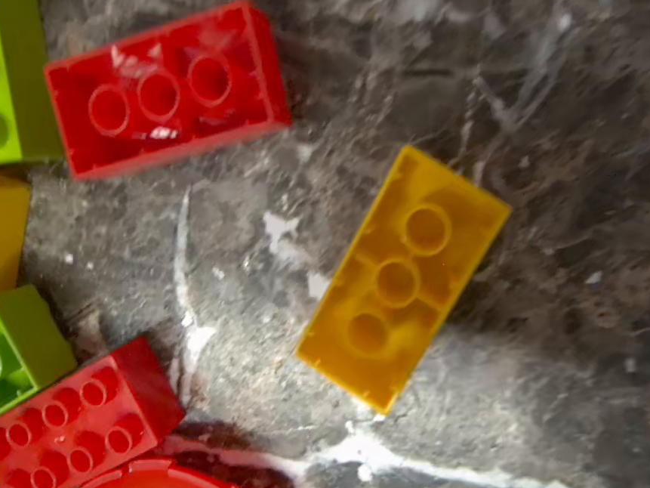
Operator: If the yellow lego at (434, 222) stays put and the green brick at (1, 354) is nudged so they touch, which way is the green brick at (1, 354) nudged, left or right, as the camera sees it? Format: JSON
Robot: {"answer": "right"}
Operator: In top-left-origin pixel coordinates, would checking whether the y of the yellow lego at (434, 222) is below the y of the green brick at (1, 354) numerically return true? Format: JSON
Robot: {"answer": "yes"}
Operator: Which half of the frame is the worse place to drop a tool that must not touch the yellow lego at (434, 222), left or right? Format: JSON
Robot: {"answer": "right"}
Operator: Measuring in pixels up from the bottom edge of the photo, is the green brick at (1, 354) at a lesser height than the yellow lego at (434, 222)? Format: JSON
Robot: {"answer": "yes"}
